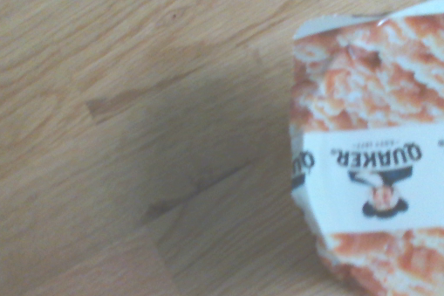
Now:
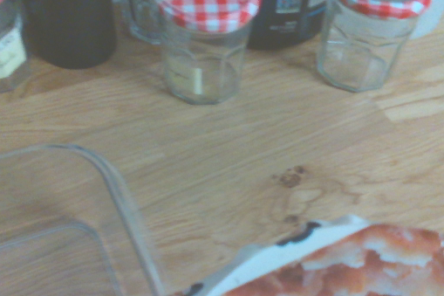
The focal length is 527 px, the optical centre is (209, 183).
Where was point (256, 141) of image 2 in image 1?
out of view
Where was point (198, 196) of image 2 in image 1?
out of view
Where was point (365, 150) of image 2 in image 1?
out of view
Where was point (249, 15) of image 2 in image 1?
out of view
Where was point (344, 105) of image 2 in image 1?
out of view
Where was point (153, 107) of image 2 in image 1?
out of view
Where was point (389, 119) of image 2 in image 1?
out of view
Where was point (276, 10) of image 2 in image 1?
out of view
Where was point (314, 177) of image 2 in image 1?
out of view
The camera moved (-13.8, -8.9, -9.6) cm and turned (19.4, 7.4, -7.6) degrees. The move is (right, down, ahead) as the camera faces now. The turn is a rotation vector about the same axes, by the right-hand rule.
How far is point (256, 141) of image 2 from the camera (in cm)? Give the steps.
In image 1: out of view, so can't triangulate
Estimated depth ≈ 44.0 cm
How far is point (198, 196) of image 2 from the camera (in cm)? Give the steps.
In image 1: out of view, so can't triangulate
Estimated depth ≈ 40.5 cm
